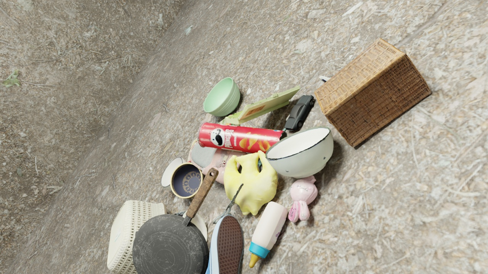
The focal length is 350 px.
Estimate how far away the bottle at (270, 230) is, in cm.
75.6
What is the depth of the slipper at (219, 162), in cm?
99.6
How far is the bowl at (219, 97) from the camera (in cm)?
124.2
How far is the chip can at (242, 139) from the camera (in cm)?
92.6
